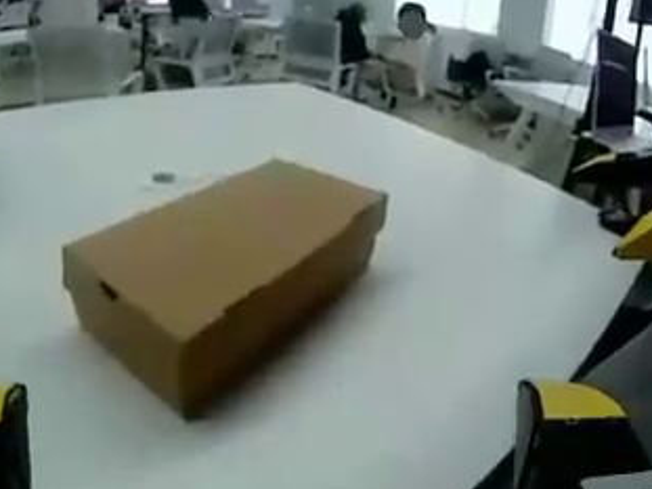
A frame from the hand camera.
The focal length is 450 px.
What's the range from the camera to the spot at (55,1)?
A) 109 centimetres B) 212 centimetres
B)
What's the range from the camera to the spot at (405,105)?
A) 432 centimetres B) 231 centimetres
A)
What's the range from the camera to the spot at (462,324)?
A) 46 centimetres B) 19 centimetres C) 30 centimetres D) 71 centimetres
A)
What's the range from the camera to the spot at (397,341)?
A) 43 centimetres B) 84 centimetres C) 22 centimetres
A)
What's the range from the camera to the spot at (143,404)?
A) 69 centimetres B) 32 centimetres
B)
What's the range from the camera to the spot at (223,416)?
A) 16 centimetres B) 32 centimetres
B)
